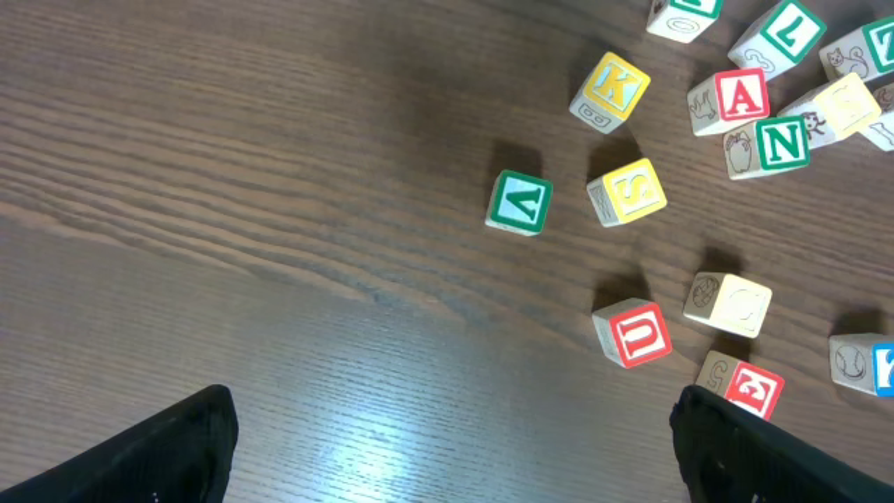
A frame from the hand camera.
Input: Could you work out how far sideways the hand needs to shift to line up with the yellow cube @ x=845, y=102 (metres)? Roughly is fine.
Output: 0.23 metres to the right
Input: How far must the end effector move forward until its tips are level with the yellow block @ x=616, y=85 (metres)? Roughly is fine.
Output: 0.20 metres
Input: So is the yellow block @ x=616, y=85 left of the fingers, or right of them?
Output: right
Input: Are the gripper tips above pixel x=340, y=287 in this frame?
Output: no
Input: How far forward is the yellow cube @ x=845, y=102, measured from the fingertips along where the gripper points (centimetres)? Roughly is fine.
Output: 20 centimetres
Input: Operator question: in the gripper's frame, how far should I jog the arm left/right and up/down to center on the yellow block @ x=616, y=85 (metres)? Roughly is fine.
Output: 0.10 metres to the right, 0.04 metres up
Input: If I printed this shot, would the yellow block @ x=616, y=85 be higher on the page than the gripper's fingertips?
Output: yes
